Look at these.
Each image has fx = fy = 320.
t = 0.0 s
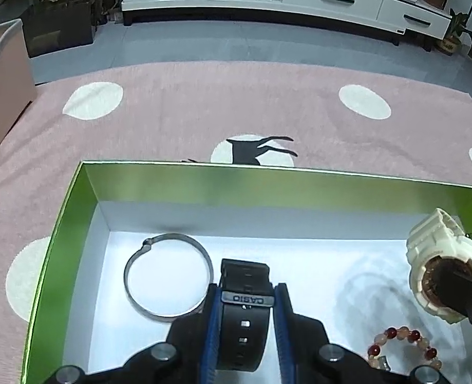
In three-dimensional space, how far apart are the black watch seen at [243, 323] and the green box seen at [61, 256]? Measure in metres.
I'd say 0.096 m.
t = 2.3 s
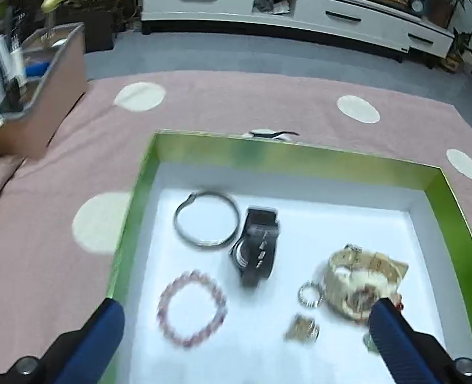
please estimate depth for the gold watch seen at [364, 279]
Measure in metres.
Somewhere near 0.210 m.
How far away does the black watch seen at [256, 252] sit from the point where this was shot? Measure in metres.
It's 0.206 m away.
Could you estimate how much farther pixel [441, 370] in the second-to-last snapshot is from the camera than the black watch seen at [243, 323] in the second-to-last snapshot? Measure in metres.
by 0.055 m
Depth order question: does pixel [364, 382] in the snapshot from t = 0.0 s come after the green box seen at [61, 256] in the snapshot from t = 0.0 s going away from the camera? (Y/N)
N
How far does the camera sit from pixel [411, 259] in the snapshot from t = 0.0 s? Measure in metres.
Estimated at 0.137 m.
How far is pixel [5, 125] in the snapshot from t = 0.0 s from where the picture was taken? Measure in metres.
I'd say 0.268 m.
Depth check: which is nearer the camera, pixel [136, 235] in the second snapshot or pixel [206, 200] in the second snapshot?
That would be pixel [136, 235] in the second snapshot.
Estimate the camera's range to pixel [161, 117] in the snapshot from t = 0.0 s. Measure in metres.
Estimated at 0.305 m.
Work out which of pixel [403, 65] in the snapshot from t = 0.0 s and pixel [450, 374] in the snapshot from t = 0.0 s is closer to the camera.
Pixel [450, 374] in the snapshot from t = 0.0 s is nearer the lens.
